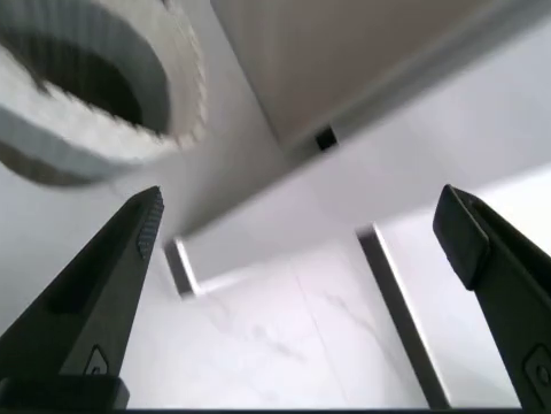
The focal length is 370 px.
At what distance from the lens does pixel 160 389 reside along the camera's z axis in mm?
924

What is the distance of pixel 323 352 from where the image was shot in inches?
49.02

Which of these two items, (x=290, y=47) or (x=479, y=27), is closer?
(x=479, y=27)

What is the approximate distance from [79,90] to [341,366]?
1170 mm

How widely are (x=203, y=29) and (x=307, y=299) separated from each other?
3.503 ft

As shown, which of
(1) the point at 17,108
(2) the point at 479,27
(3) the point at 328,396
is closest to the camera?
(1) the point at 17,108

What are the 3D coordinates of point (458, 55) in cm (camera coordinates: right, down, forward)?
(50.1, -41.4, 101.2)

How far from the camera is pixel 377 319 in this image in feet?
4.746

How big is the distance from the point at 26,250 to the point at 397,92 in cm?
110.8

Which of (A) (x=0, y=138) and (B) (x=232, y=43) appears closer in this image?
(A) (x=0, y=138)

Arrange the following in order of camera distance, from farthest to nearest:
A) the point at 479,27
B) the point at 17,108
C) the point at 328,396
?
the point at 328,396 > the point at 479,27 > the point at 17,108

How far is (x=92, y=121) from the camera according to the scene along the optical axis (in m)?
0.603

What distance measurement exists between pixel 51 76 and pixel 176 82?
0.368 meters

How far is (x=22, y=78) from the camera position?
21.71 inches

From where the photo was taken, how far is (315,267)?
4.427 ft

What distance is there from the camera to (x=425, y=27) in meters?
1.012

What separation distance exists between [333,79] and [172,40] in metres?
0.608

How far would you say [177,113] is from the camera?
2.715ft

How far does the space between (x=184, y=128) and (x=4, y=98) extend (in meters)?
0.318

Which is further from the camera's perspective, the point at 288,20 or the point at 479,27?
the point at 288,20

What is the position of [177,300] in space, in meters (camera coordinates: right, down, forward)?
(-0.272, 0.259, 1.025)

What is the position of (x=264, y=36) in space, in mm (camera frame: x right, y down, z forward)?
(-41, -632, 1369)

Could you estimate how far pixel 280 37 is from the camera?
1.326 m
